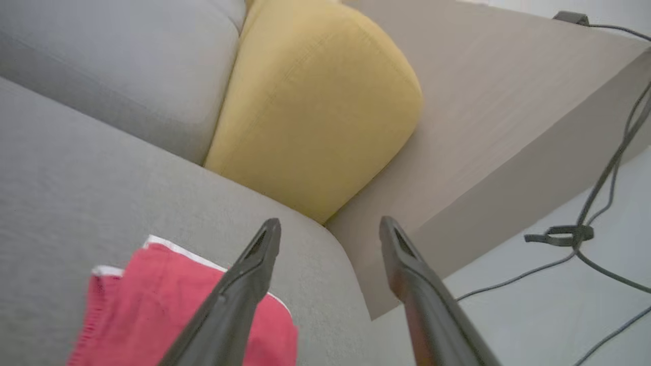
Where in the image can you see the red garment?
[152, 304]

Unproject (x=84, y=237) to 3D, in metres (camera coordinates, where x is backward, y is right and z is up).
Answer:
(-0.194, -0.192, -0.027)

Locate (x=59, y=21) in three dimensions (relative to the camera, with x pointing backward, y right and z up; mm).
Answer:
(-389, -449, 308)

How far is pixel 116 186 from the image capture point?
246mm

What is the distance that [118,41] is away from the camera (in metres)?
0.457

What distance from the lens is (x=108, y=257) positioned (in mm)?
196

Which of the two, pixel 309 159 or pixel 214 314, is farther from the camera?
pixel 309 159

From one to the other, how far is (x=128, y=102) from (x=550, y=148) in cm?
69.1

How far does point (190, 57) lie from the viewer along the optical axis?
62.6 cm

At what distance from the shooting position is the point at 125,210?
0.766ft

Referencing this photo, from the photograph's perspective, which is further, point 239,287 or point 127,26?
point 127,26

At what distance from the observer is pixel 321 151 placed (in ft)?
1.580

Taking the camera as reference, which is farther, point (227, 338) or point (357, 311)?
point (357, 311)

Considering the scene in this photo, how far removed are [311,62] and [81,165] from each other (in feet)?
1.116

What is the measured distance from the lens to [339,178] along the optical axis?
530mm

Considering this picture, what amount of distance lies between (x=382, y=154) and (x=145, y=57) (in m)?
0.511

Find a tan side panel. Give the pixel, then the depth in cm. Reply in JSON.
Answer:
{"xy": [508, 126], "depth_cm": 43.5}

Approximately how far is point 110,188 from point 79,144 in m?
0.069

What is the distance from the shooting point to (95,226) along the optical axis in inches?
8.06
